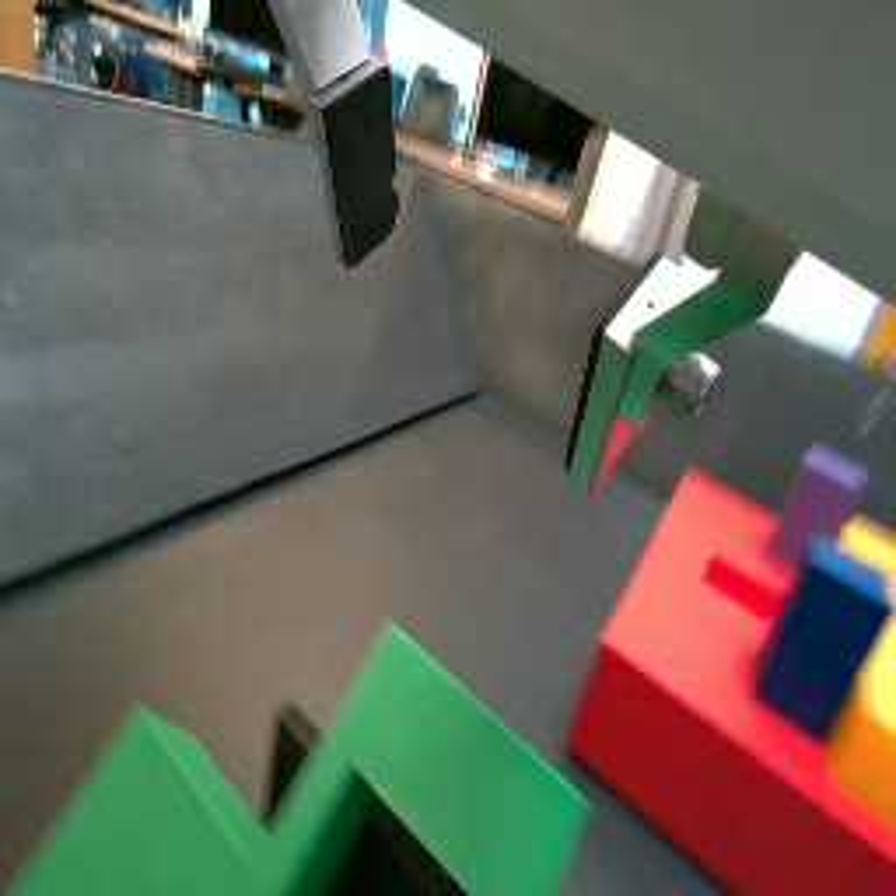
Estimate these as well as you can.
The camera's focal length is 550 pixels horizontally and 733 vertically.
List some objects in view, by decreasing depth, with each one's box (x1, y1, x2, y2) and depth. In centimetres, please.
yellow block: [840, 518, 896, 606], 34.3 cm
purple block: [770, 444, 868, 567], 33.1 cm
red block: [570, 472, 896, 896], 23.4 cm
blue block: [756, 536, 889, 738], 22.1 cm
green plastic object: [10, 626, 588, 896], 14.0 cm

